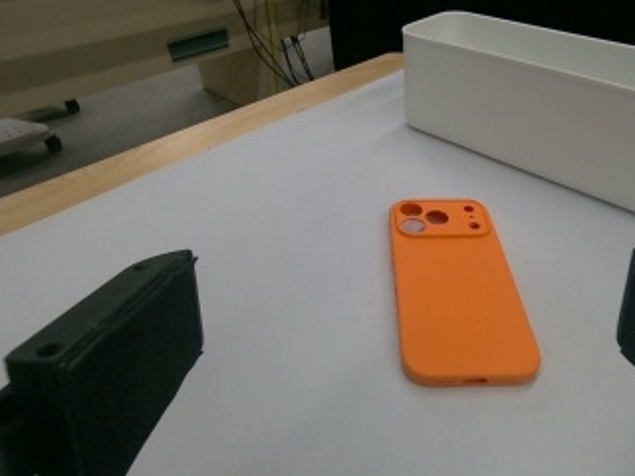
the orange phone case width across: 7.3 cm
the orange phone case camera range: 23.4 cm
distance camera to the white bin: 30.4 cm
